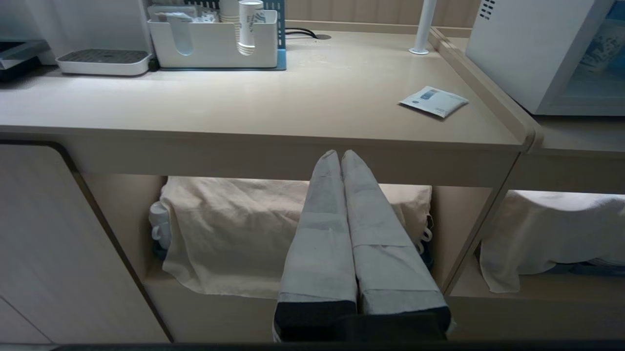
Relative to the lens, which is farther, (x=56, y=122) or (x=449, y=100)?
(x=449, y=100)

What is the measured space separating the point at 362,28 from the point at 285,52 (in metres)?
0.357

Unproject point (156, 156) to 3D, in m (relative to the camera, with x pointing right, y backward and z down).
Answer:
(-0.280, -0.576, -0.042)

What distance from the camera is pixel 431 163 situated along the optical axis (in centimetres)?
56.8

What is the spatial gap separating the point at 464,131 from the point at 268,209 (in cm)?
51.0

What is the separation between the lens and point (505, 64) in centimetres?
67.8

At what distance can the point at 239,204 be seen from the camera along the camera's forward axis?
86.5 cm

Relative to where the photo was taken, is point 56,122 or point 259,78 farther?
point 259,78

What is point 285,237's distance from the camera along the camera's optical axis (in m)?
0.853

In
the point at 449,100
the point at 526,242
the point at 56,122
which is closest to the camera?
the point at 56,122

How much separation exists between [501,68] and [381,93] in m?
0.272

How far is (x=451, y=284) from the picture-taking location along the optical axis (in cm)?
83.5

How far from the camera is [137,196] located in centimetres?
81.1

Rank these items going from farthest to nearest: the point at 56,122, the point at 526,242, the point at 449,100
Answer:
the point at 526,242, the point at 449,100, the point at 56,122

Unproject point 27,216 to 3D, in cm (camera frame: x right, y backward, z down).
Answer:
(-61.4, -68.7, 8.1)

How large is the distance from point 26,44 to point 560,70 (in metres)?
1.072

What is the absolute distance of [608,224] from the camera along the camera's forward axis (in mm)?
814

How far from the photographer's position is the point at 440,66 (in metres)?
0.831

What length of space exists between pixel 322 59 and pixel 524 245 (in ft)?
2.433

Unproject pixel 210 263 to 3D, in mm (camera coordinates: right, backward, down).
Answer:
(-282, -889, 237)

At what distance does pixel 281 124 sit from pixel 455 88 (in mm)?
422

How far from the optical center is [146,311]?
93.0 centimetres
